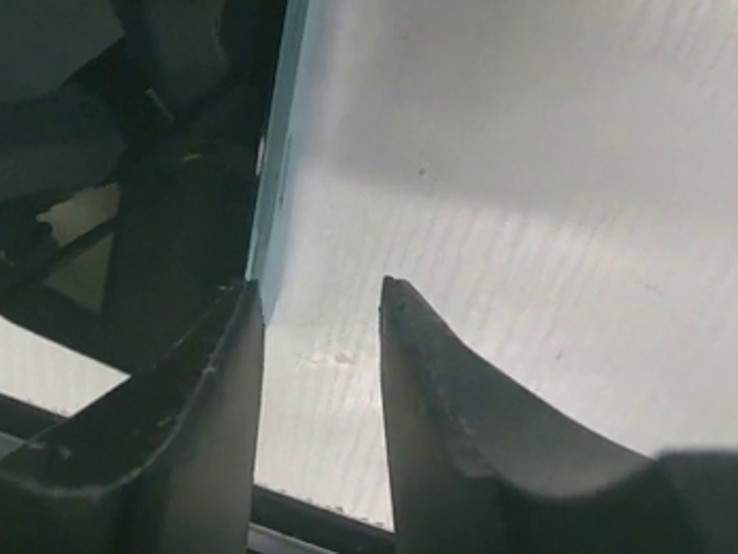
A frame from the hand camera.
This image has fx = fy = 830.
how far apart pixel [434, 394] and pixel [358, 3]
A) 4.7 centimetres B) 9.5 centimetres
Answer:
B
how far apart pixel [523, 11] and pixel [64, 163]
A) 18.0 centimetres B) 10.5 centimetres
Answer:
B
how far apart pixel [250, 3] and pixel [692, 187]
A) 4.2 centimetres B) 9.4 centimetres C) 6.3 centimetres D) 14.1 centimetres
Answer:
B
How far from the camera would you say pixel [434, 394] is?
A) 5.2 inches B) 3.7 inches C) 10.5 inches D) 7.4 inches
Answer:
B
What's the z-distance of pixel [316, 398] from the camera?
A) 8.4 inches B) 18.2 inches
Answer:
A
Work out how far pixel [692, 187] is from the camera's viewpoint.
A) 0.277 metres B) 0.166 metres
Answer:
B
